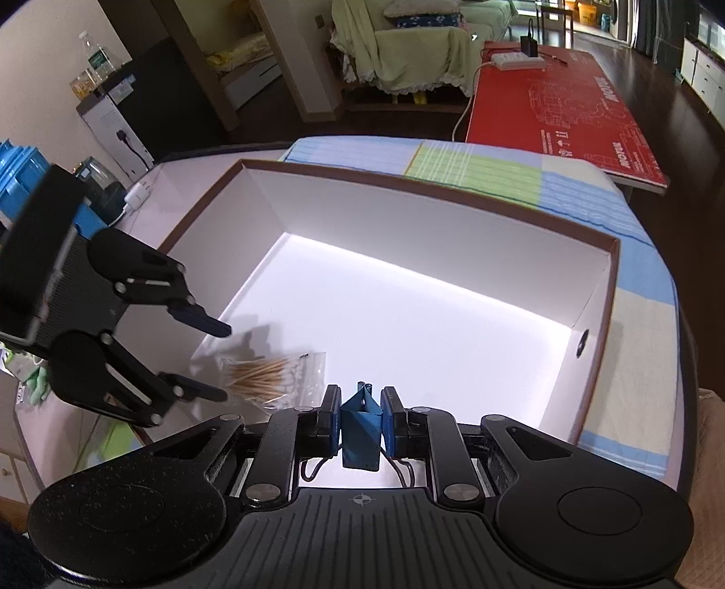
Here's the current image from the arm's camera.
How much farther away does the spot at pixel (384, 97) sit than the spot at pixel (432, 418)? Give it in m.
Answer: Approx. 1.709 m
What distance is the spot at pixel (226, 344) from the camera at? Give it in m.
Answer: Approx. 0.342 m
In the actual world, the spot at pixel (432, 418) is how far from the spot at pixel (640, 343)? Give it in m.
Answer: Approx. 0.266 m
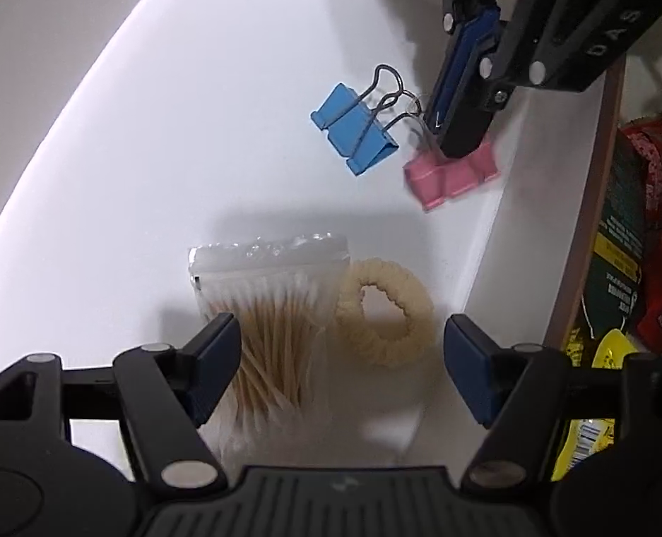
How much farther away does the spot at pixel (205, 40) sit than the spot at pixel (644, 328)? Give it in m.
Answer: Approx. 0.045 m
What distance is the spot at pixel (33, 204) from the camera at? Give it in m.
Answer: Approx. 0.244 m
In the actual world, the spot at pixel (250, 217) is how far from the spot at pixel (644, 328)? Give it in m.
Answer: Approx. 0.204 m
